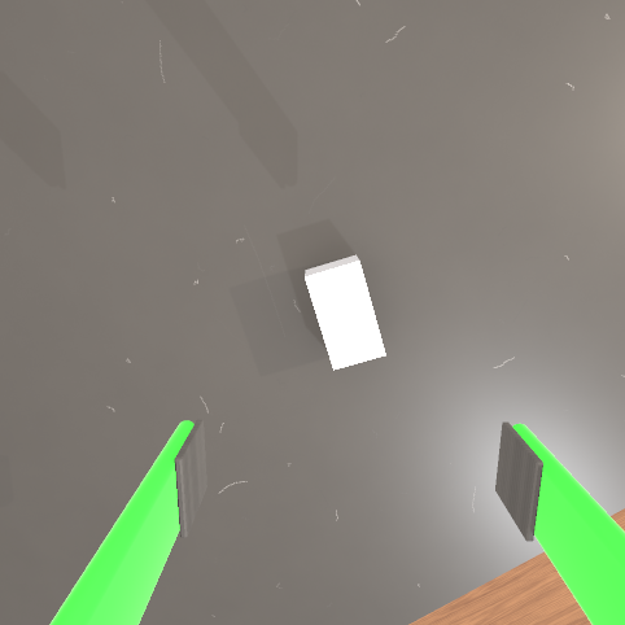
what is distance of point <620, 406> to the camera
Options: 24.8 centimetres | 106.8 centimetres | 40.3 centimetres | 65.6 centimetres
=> 24.8 centimetres
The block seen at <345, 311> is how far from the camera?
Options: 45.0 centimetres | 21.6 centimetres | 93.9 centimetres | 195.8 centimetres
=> 21.6 centimetres
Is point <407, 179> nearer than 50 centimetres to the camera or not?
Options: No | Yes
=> Yes
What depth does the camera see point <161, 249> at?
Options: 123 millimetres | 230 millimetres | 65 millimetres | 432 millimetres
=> 230 millimetres
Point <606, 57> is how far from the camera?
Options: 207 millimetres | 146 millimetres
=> 207 millimetres
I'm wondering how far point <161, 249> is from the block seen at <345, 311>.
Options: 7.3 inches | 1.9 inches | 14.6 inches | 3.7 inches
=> 3.7 inches
